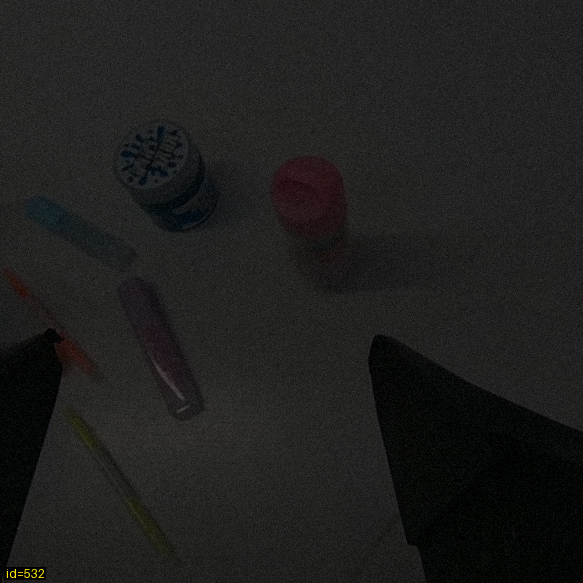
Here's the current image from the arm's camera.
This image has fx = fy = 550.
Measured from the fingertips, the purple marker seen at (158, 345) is 27 centimetres away.
